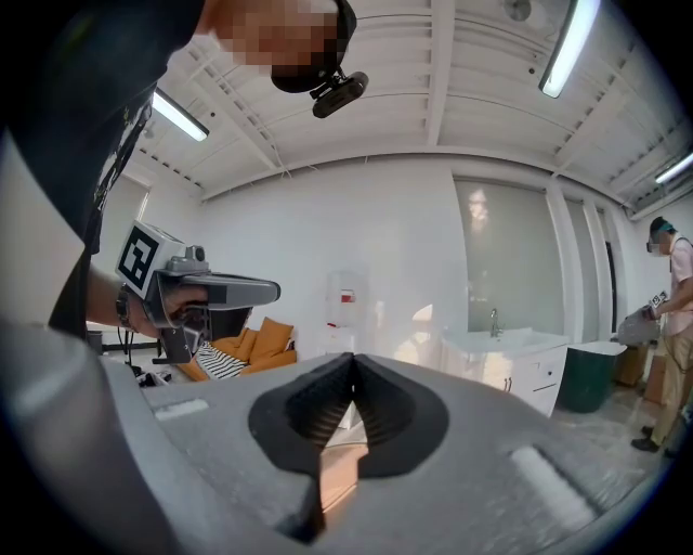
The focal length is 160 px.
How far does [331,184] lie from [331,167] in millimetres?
296

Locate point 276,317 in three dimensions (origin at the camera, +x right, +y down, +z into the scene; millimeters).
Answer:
(-843, 515, 1719)

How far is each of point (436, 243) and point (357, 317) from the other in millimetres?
1041

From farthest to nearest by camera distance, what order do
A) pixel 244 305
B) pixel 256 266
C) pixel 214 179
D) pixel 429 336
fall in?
1. pixel 214 179
2. pixel 256 266
3. pixel 429 336
4. pixel 244 305

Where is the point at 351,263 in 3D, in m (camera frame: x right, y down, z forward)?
(0.004, -0.078, 1.631)

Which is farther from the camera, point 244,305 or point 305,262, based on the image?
point 305,262

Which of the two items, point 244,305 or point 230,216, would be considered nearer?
point 244,305

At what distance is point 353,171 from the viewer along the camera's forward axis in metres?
1.819

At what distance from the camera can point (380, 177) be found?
1.726 meters

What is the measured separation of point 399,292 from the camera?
1.488 metres

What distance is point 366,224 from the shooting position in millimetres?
1666

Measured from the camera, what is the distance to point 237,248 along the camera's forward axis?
2.030 meters

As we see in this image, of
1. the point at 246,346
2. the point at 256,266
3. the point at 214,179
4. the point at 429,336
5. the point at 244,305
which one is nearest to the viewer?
the point at 244,305

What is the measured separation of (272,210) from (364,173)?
128.3 centimetres

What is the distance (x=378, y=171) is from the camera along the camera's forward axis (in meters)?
1.745

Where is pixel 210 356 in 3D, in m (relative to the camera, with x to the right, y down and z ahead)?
(-1.503, 0.904, 1.311)

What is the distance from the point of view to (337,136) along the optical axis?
1.614m

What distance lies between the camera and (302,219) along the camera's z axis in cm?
185.2

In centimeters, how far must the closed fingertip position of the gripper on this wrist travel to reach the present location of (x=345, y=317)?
127.8

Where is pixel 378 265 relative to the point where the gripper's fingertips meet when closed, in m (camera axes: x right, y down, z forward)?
(0.274, -0.118, 1.463)

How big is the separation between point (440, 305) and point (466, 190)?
146.3cm

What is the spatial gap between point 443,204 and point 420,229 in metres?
0.401

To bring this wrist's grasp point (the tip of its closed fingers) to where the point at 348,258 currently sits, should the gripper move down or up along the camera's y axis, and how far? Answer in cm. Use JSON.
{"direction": "up", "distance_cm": 18.7}

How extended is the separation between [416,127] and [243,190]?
2662mm

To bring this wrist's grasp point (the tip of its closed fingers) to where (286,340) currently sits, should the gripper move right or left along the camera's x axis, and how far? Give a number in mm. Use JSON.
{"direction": "left", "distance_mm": 667}

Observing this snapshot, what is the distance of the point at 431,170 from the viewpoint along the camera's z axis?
1.605 m

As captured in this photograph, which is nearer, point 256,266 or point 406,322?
point 406,322
